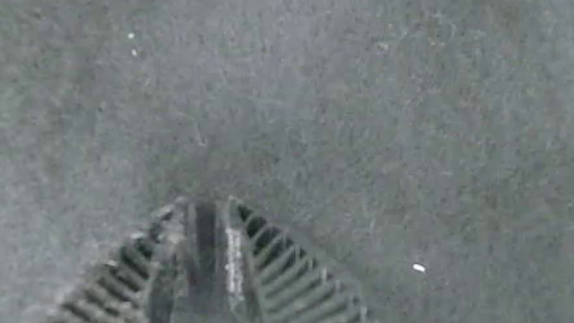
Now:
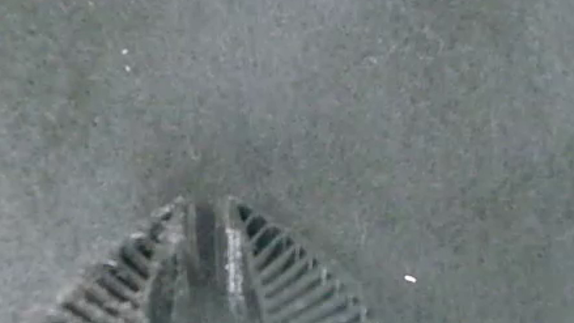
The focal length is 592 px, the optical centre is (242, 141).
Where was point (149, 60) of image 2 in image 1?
[156, 45]
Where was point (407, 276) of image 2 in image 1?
[416, 265]
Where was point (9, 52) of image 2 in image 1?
[14, 36]
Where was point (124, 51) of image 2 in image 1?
[131, 35]
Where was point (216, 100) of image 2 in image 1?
[224, 85]
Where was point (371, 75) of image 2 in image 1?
[382, 60]
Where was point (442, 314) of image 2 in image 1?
[451, 303]
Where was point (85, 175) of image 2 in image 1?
[91, 161]
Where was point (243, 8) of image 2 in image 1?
out of view
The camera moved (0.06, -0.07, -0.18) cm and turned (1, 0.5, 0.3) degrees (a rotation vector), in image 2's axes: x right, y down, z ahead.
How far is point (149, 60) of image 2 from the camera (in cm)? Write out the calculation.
In image 1: (156, 45)
Lens distortion: small
Corrected for the turn = (156, 45) rotated by (-1, -0.5, -0.3) degrees = (150, 56)
Parallax in y = 56 - 60 = -4 px, too small to triangulate
Depth by eye ~ 12.4 cm
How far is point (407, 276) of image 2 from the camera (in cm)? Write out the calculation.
In image 1: (416, 265)
Lens distortion: small
Corrected for the turn = (416, 265) rotated by (-1, -0.5, -0.3) degrees = (412, 275)
Parallax in x = 412 - 407 = 5 px, too small to triangulate
Depth by eye ~ 13.8 cm
